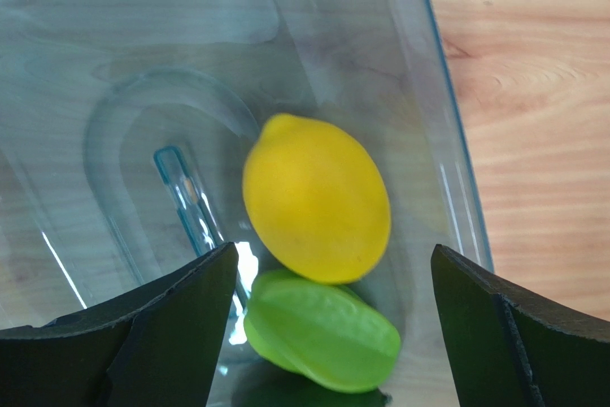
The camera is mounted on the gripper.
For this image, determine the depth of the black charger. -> not in the image
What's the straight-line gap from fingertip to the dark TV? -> no dark TV in this image
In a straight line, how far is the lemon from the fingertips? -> ~28 millimetres
